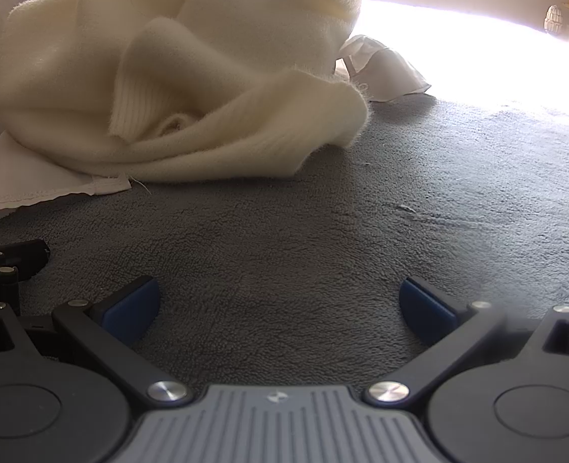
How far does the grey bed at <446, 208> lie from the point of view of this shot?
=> About 18.7 cm
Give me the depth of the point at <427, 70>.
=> About 40.3 cm
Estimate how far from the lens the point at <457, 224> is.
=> About 17.6 cm
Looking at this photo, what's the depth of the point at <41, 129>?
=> About 21.6 cm
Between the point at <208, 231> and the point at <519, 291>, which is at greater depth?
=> The point at <208, 231>
